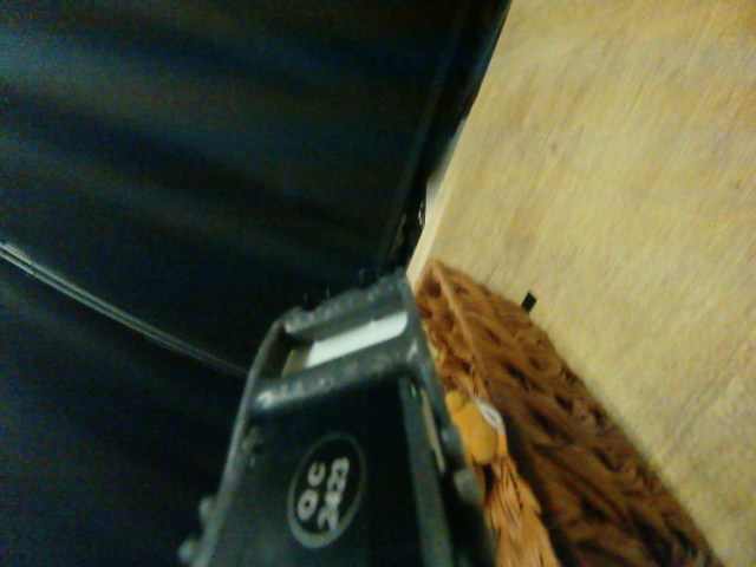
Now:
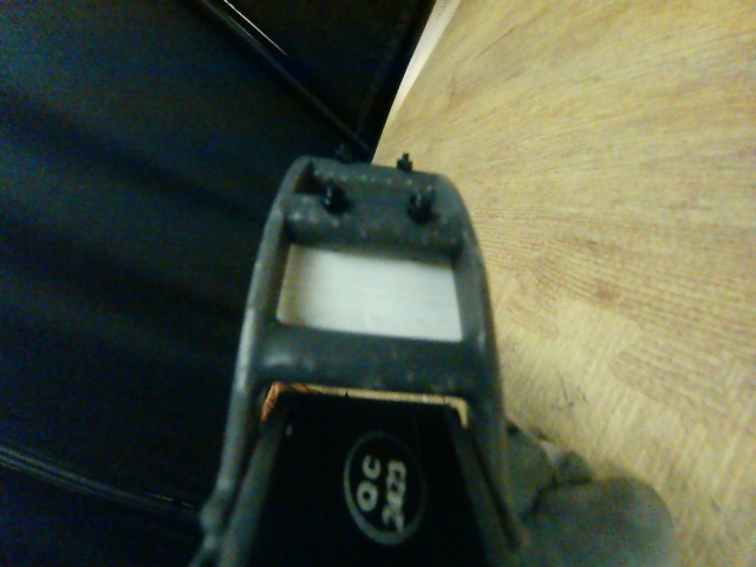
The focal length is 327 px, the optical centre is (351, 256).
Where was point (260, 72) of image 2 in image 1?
out of view
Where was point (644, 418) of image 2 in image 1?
moved
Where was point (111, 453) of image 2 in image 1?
[232, 342]
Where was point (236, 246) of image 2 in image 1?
[343, 118]
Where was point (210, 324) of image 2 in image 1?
[319, 214]
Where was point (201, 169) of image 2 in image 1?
[296, 15]
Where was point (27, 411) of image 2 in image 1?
[151, 299]
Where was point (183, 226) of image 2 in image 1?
[282, 94]
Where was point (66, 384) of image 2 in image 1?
[184, 273]
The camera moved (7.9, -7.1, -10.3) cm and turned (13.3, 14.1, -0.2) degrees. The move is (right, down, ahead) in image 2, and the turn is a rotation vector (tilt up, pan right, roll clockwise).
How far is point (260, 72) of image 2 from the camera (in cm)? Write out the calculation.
Match in image 1: out of view, so can't triangulate
Depth by eye ≈ 60.7 cm
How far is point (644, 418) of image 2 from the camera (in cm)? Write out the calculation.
Match in image 1: it moved, so can't triangulate
Depth by eye ≈ 10.4 cm
